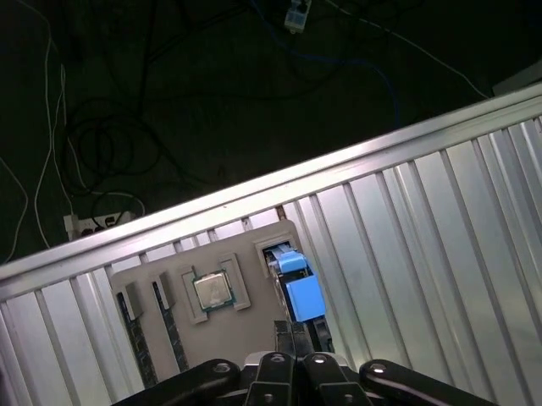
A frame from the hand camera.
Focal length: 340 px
[request] If an editor dragged the two together until they overlapped, respecting occlusion by depth, which of the disk or the square processor chip @ (212, 293) would stay fully visible?
A. the disk
B. the square processor chip
[reply] A
[request] Does `assert z(the disk) >= z(the square processor chip @ (212, 293))` pass, with z the distance along the camera's optical axis?
A. no
B. yes
[reply] A
[request] Using only one horizontal arrow key, which one, left or right, walks a crosshair from the disk onto the square processor chip @ (212, 293)?
A. left
B. right
[reply] A
[request] After swapping the square processor chip @ (212, 293) with the disk, is the square processor chip @ (212, 293) on the right or left side of the disk, as seen by the camera?
A. right
B. left
[reply] A
